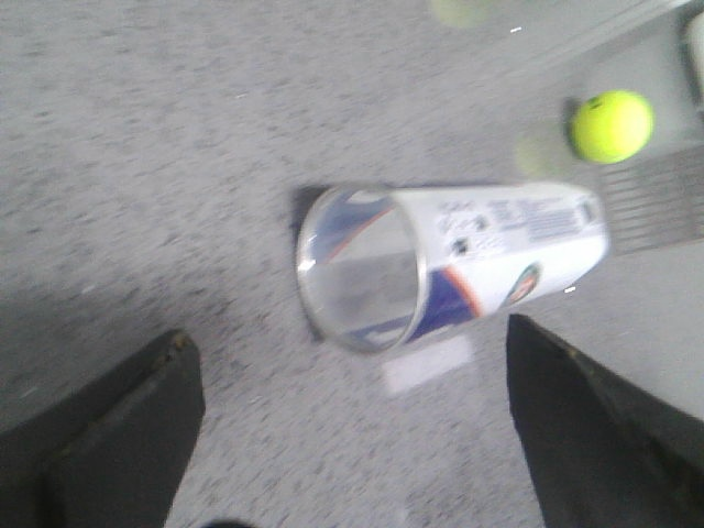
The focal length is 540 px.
> Work out how far the point at 602,339 is from the point at 174,325. Give it in mm.
Around 373mm.
> What depth would a depth sensor at the camera report for the point at 30,424 (mm)?
Around 79mm.
> I need the actual distance from the point at 223,172 to the point at 30,424, not the on-screen one. Give it in mm.
Roughly 172mm in a straight line.
> Find the depth of the point at 583,339. Give it in mm.
It's roughly 432mm from the lens.
> The point at 622,512 and the point at 174,325: how much farther off is the second one (mm)?
by 135mm
> Work out how far the point at 259,156 is from the camera's viewpoint. Give it in mm.
The camera is 255mm from the point at 259,156.
> distance camera the point at 602,339
Give it in mm.
About 455mm.
> quick q: the point at 223,172 under 500mm from the cam? Reply YES or NO.
YES.
